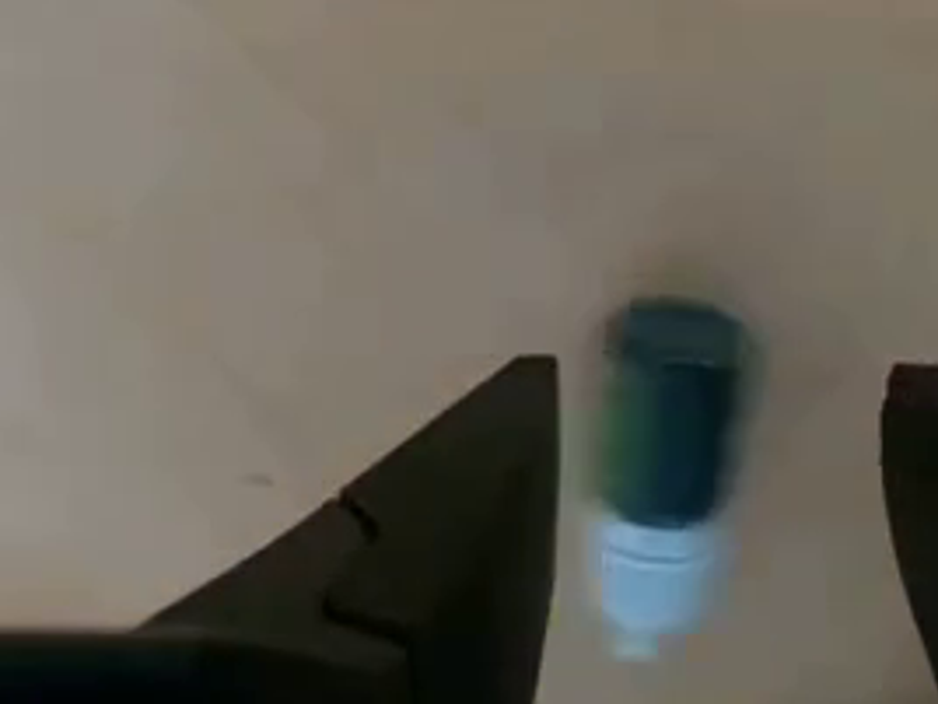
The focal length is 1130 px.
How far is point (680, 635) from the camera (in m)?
0.173
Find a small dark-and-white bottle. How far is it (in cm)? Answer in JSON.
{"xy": [666, 460], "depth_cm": 15.0}
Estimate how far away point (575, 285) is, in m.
0.154
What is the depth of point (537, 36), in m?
0.143
